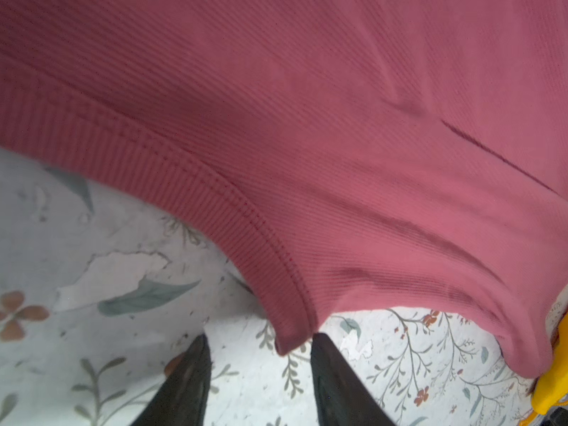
Measured from the camera, the farther of the spot at 258,236 and the spot at 518,177 is the spot at 518,177.
The spot at 258,236 lies at a distance from the spot at 289,120 of about 1.7 inches.
The spot at 436,79 lies at roughly 4.3 inches from the camera.
In camera coordinates, the spot at 208,317 has a depth of 3.5 inches.
Comparing the spot at 289,120 and the spot at 69,44, the smaller distance from the camera belongs to the spot at 69,44.
By my estimate, the spot at 164,329 is 3.2 inches from the camera.
The distance from the spot at 69,44 to the spot at 436,79 is 5.3 inches.
